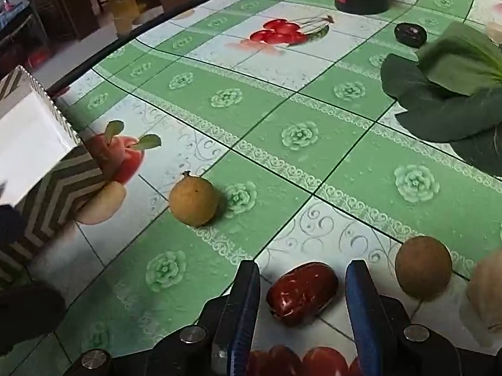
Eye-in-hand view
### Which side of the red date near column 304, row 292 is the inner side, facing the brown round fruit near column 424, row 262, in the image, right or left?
right

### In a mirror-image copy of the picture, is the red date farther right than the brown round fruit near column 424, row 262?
yes

